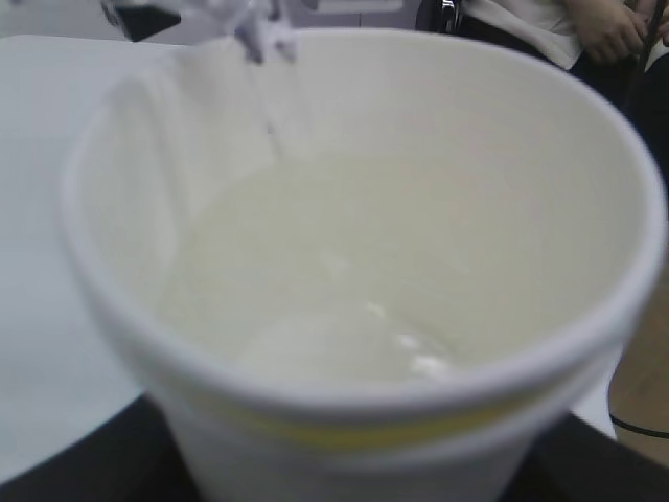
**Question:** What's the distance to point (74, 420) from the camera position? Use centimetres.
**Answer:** approx. 23.1 centimeters

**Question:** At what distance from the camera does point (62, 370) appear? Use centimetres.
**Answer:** approx. 25.2 centimeters

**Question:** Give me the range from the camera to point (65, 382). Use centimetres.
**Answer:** approx. 24.6 centimeters

